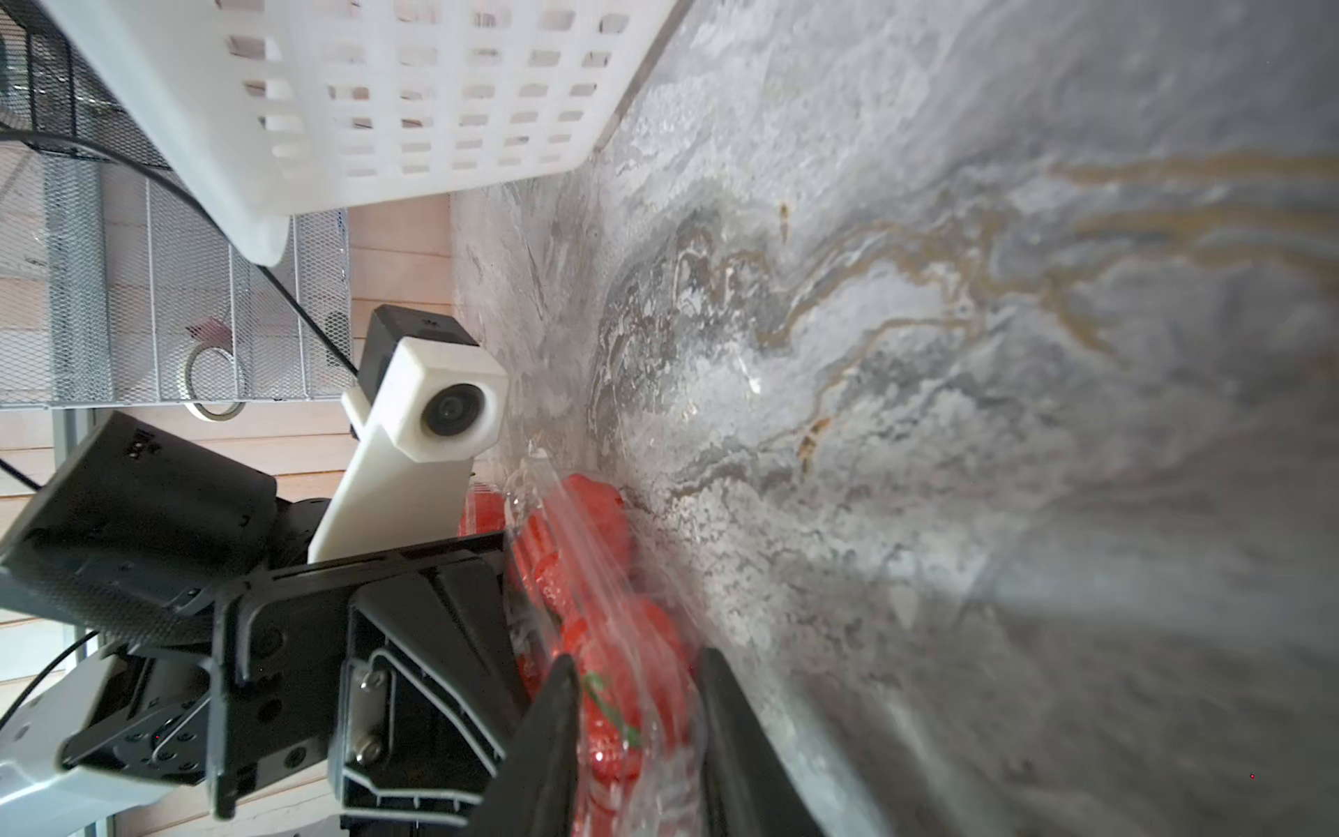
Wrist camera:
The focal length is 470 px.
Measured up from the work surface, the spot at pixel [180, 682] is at 15.9 cm.
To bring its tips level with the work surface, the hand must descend 2.7 cm.
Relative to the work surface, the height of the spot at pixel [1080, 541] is 0.0 cm.
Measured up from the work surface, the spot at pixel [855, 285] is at 0.0 cm.
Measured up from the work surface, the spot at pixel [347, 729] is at 8.8 cm.
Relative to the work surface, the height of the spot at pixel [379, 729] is 8.0 cm.
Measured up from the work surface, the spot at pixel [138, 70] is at 10.6 cm.
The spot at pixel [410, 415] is 6.7 cm above the work surface.
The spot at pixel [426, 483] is 6.3 cm above the work surface.
